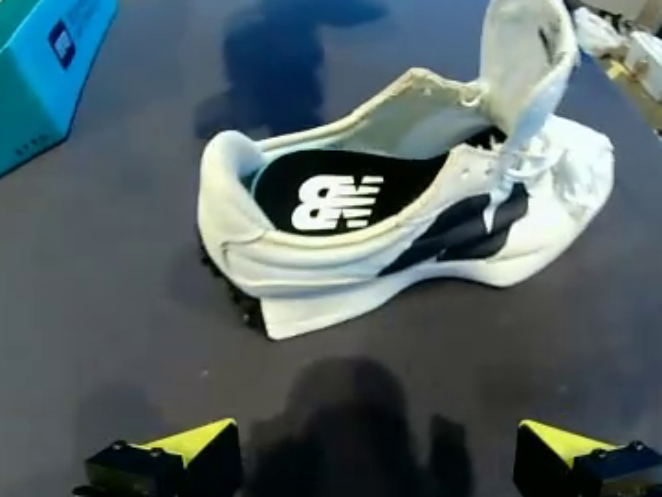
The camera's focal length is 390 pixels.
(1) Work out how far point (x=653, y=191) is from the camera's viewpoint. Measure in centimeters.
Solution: 27.8
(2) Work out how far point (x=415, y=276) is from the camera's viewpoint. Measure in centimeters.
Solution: 22.8
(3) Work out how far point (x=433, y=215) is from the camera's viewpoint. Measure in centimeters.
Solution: 16.8
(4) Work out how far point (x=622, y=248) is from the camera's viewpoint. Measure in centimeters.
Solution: 25.1
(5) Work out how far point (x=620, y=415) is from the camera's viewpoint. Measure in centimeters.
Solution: 19.2
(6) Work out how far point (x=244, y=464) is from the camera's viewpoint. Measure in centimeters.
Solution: 20.0
